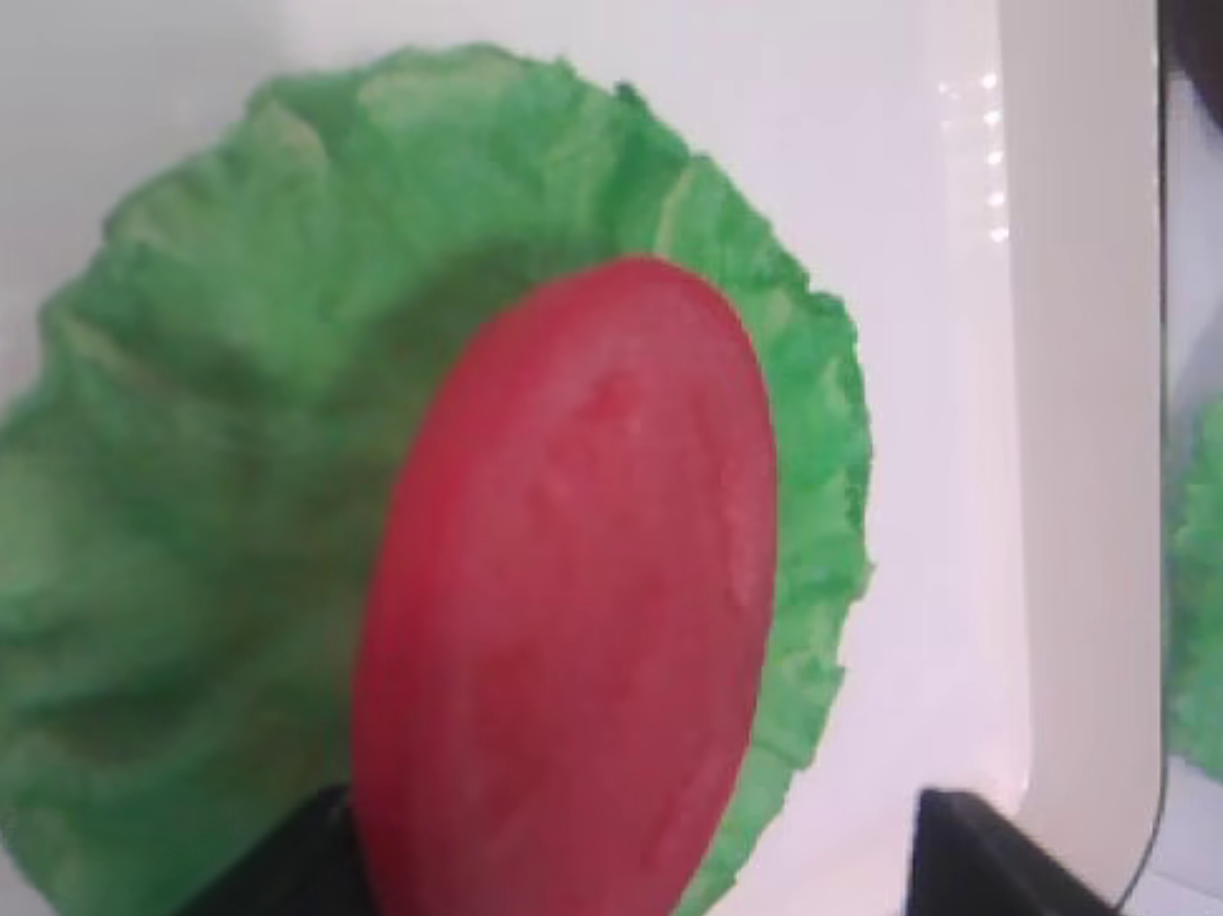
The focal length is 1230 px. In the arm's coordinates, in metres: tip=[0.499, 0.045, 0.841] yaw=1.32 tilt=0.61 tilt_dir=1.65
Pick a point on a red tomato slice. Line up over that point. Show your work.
Red tomato slice: at (568, 659)
Where the gripper would land: (629, 820)
Gap right in the picture ≈ -0.008 m
Gap up in the picture ≈ 0.018 m
Picture right, in the arm's axes = (cos(yaw), sin(yaw)) = (cos(1.32), sin(1.32)) = (0.248, 0.969)
Picture up, in the arm's axes = (-sin(yaw), cos(yaw)) = (-0.969, 0.248)
Move = gap right × picture right + gap up × picture up = -0.008 × (0.248, 0.969) + 0.018 × (-0.969, 0.248) = (-0.019, -0.003) m
Goal = tip + move = (0.499, 0.045) + (-0.019, -0.003) = (0.480, 0.042) m
Length of the move = √((-0.019)² + (-0.003)²) = 0.019 m
Lined up already (within 0.02 m)? 0.019 < 0.02, so yes
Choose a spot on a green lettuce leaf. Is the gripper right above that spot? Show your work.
Green lettuce leaf: at (137, 584)
Where the gripper would land: (629, 820)
Gap right in the picture ≈ -0.038 m
Gap up in the picture ≈ 0.022 m
Picture right, in the arm's axes = (cos(yaw), sin(yaw)) = (cos(1.32), sin(1.32)) = (0.248, 0.969)
Picture up, in the arm's axes = (-sin(yaw), cos(yaw)) = (-0.969, 0.248)
Move = gap right × picture right + gap up × picture up = -0.038 × (0.248, 0.969) + 0.022 × (-0.969, 0.248) = (-0.031, -0.031) m
Goal = tip + move = (0.499, 0.045) + (-0.031, -0.031) = (0.468, 0.014) m
Length of the move = √((-0.031)² + (-0.031)²) = 0.044 m
Lined up (within 0.02 m)? 0.044 ≥ 0.02, so no
